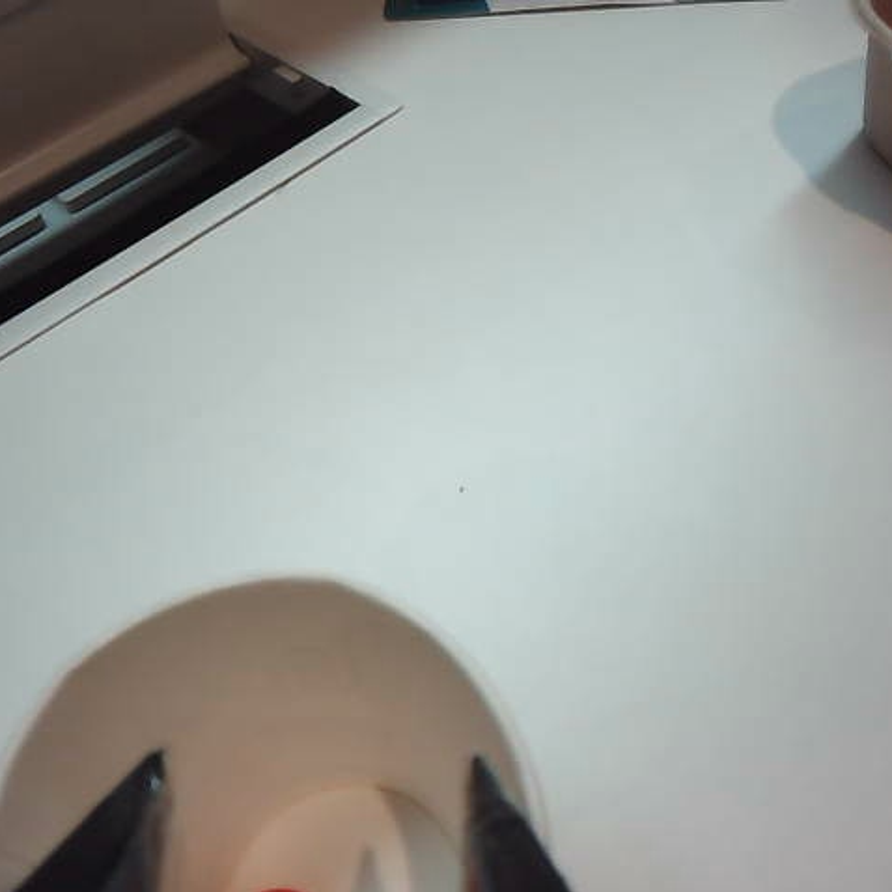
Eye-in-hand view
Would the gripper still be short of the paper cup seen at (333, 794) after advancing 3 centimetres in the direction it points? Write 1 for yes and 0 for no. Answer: 1
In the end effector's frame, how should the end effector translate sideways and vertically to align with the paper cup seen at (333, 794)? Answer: left: 0.5 centimetres, down: 7.6 centimetres
